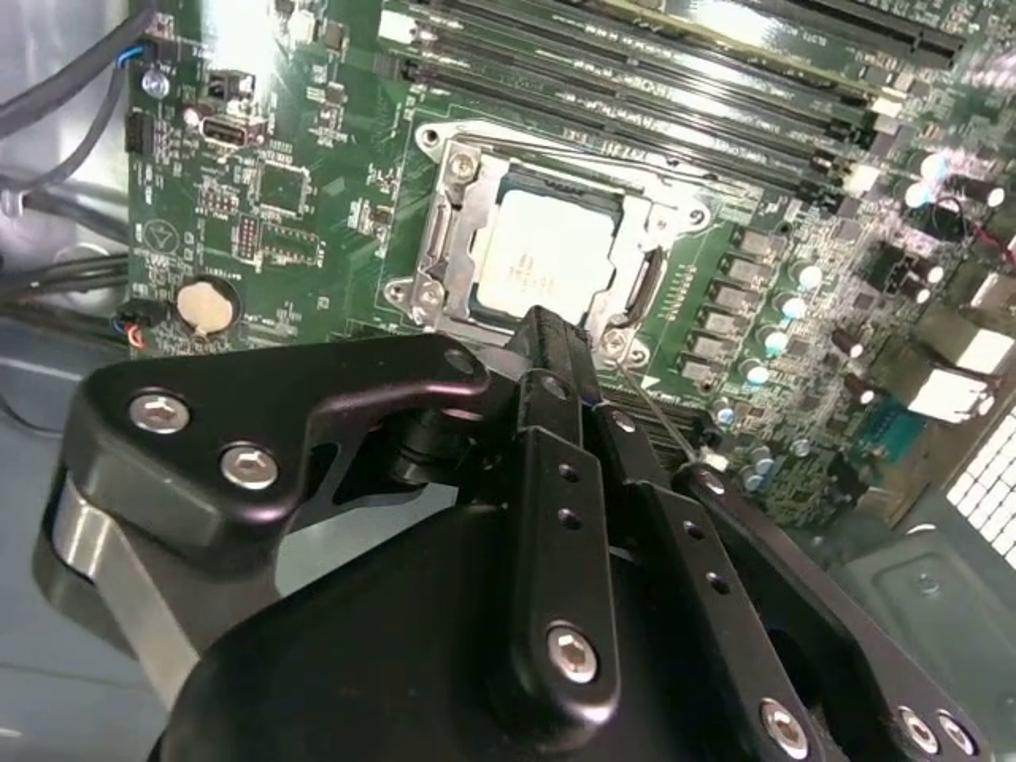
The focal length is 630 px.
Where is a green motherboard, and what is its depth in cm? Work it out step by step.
Location: (746, 186)
Endpoints: (132, 261), (1002, 261)
Apparent size = 1002 - 132 = 870 px
Actual size ≈ 31.1 cm
Depth = focal length · actual size / apparent size = 630 · 31.1 / 870 = 22.5 cm
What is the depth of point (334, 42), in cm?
19.4
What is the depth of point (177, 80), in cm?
20.0
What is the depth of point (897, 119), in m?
0.203
